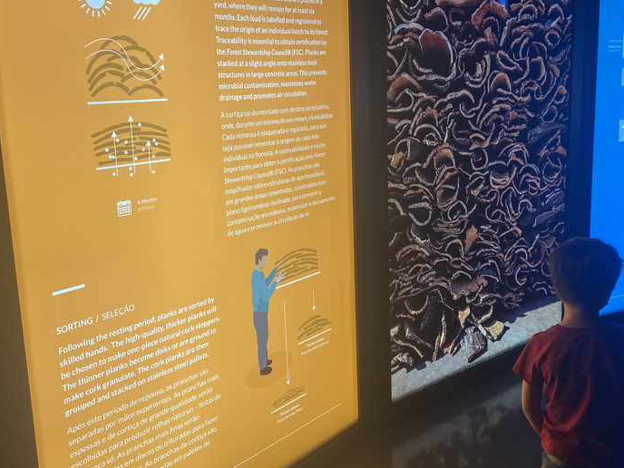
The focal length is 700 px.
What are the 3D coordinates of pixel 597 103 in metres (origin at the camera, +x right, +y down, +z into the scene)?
(1.89, -0.86, 4.46)

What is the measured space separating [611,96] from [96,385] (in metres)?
3.74

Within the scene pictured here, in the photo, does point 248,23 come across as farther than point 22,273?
Yes

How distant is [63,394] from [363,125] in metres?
1.75

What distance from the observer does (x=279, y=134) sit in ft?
9.49

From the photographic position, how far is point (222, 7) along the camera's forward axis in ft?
8.51

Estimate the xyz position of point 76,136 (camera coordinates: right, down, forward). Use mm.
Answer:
(-724, -302, 2207)

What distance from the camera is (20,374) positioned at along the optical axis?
2.13 metres

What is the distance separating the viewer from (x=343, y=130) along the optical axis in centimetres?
322

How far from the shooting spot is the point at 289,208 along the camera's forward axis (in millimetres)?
2995

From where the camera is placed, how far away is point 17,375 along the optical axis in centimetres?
212

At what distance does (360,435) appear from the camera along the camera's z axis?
362 cm

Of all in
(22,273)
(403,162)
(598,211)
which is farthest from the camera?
(598,211)

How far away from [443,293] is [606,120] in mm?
1798

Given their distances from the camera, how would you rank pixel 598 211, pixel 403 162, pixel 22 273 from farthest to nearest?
pixel 598 211 → pixel 403 162 → pixel 22 273

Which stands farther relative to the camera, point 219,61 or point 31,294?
point 219,61

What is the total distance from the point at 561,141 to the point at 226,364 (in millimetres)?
2688

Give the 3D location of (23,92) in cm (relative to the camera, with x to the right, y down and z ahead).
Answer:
(-83, -41, 206)

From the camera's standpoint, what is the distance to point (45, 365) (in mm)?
2222

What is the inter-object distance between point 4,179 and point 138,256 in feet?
1.77

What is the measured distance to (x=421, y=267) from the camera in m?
3.71

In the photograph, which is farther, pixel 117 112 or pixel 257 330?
pixel 257 330

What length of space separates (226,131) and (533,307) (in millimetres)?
2560
